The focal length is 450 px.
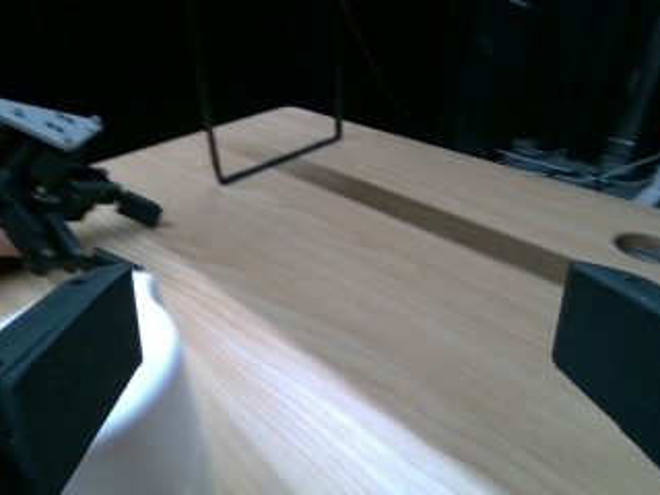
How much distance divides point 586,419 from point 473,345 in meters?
0.063

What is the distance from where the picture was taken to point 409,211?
1.263ft

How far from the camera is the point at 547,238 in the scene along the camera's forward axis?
1.161 feet

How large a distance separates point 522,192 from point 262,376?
303 mm

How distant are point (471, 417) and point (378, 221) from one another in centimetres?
18.6

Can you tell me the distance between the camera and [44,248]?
245mm

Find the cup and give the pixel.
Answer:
[159, 413]

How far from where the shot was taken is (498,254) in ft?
1.096

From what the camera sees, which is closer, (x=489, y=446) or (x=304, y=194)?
(x=489, y=446)

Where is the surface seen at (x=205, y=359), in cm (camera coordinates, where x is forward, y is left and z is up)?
(24.3, 6.9, -6.2)

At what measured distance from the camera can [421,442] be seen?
20.5cm

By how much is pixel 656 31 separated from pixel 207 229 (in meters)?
1.948

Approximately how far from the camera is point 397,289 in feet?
0.973

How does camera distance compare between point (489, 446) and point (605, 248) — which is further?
point (605, 248)

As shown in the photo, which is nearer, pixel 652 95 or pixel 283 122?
pixel 283 122

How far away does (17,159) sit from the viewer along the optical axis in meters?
0.251

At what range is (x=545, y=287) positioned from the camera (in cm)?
30.1

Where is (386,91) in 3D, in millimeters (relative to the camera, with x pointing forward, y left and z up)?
(1431, -177, 493)
